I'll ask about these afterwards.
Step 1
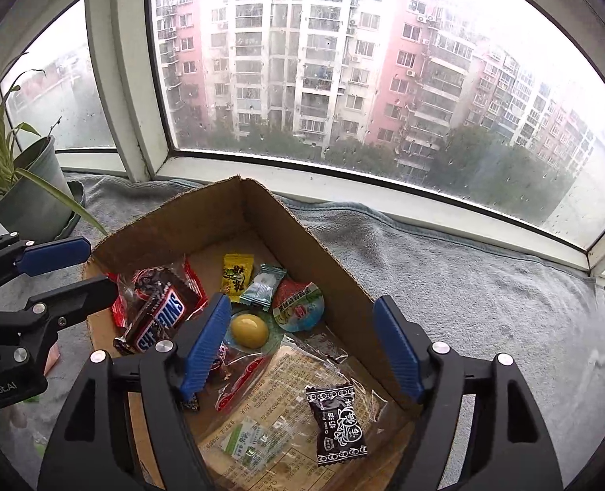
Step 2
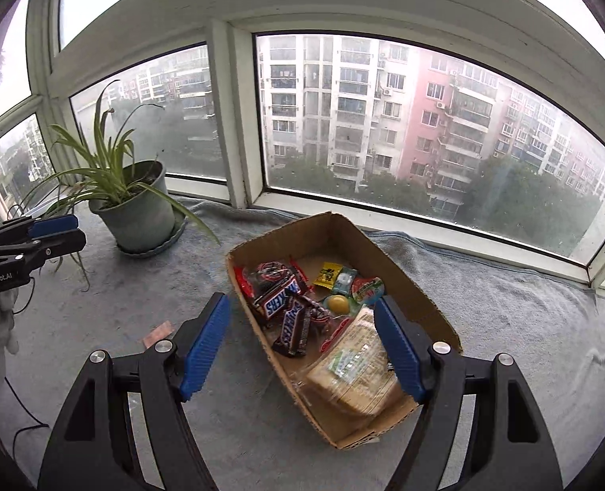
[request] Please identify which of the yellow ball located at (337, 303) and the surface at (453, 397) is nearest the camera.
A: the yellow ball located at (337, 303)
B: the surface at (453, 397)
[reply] B: the surface at (453, 397)
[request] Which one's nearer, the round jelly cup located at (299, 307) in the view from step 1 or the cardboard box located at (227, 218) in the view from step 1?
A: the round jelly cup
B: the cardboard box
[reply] A: the round jelly cup
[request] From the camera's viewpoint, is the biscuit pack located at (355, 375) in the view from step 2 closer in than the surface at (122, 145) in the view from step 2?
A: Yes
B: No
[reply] A: Yes
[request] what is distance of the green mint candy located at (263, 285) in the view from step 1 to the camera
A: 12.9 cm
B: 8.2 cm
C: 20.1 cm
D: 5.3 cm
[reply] C: 20.1 cm
